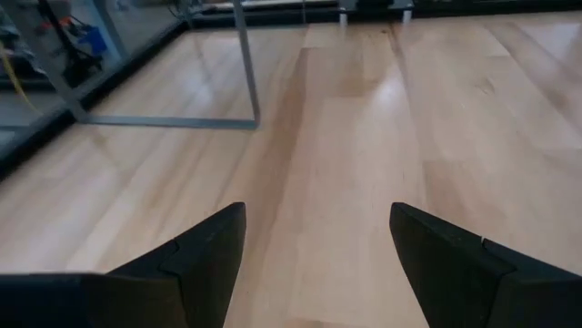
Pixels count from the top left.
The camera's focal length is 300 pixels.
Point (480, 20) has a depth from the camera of 47.2cm.
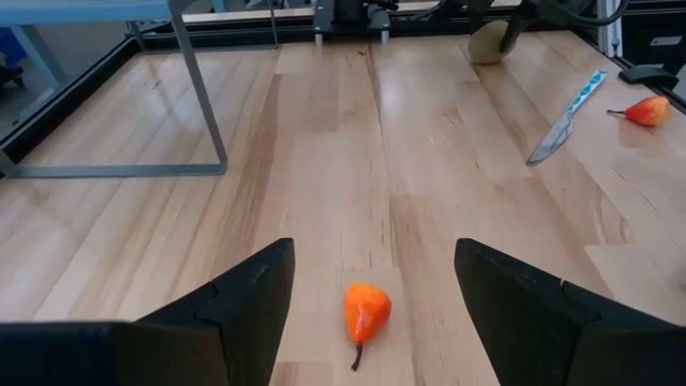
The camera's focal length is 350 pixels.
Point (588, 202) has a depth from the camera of 29.1cm.
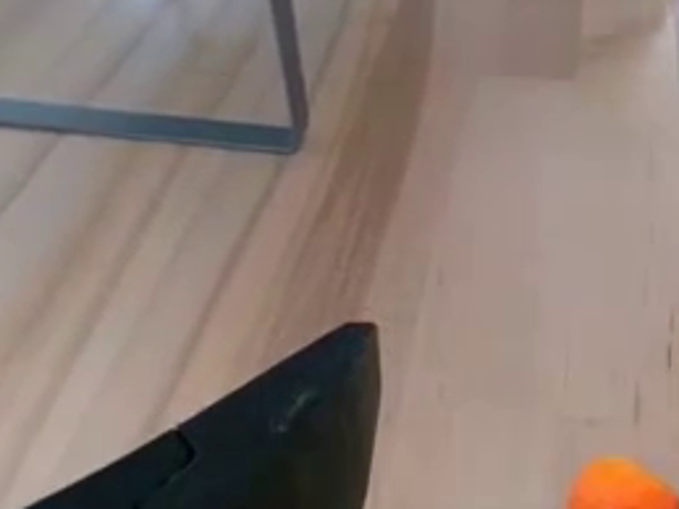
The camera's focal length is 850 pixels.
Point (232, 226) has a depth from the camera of 32.6cm.
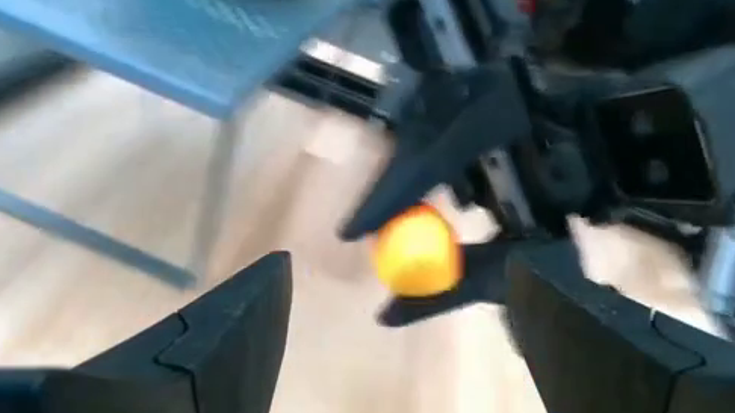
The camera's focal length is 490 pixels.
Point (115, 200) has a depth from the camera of 37.8cm.
